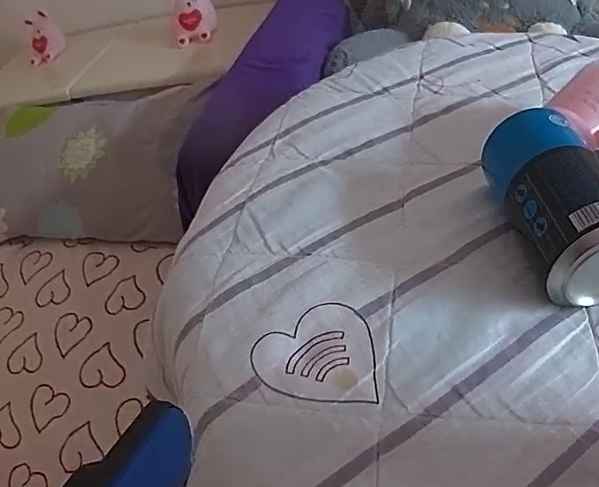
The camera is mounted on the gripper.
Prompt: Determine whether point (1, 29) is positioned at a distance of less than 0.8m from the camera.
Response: no

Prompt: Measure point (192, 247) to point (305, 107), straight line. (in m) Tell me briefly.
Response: The actual distance between point (192, 247) and point (305, 107) is close to 0.171m.

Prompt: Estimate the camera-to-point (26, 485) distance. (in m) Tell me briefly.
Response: From where the picture was taken, point (26, 485) is about 0.716m away.

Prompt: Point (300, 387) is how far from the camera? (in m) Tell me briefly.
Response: The distance between the lens and point (300, 387) is 0.265m.

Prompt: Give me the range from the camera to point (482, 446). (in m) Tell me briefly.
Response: Along the camera's viewing axis, point (482, 446) is 0.222m out.

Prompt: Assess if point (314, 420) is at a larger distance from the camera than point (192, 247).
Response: no

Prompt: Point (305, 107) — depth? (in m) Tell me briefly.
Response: From the viewpoint of this photo, point (305, 107) is 0.460m away.

